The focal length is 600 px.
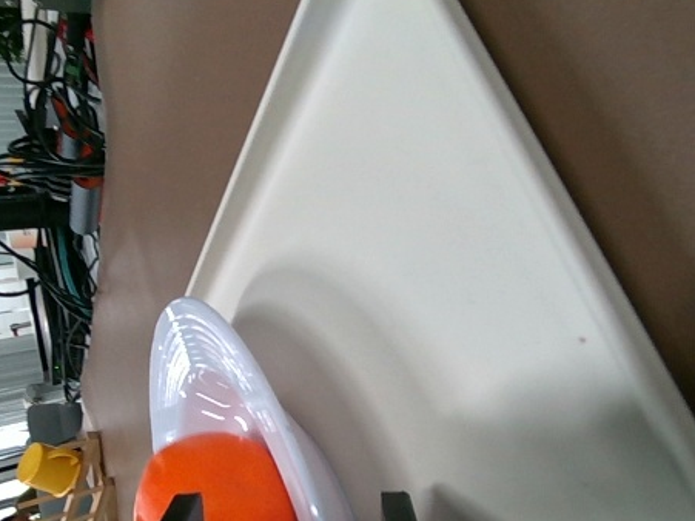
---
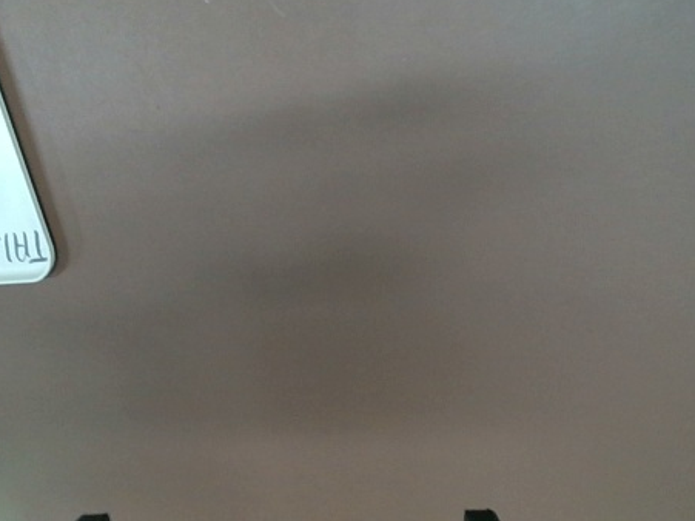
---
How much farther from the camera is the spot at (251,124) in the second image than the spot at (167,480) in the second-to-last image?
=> 26.9 centimetres
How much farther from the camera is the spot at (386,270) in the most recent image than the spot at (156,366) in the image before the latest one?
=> 20.8 centimetres
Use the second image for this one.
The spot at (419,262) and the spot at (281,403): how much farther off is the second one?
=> ~8.0 centimetres
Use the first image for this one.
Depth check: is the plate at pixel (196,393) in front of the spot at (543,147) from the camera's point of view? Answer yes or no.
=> no
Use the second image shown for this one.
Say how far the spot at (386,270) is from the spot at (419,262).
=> ~2.8 centimetres
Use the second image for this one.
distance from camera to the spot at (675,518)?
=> ~50.4 centimetres
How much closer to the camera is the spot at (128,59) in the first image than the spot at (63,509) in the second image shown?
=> 26.1 centimetres
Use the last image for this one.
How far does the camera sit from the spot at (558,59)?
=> ~40.5 centimetres
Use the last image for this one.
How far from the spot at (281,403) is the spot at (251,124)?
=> ~25.6 centimetres
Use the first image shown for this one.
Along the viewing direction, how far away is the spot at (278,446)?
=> ~17.7 centimetres
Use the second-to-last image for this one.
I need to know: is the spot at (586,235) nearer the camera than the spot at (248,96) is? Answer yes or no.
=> yes
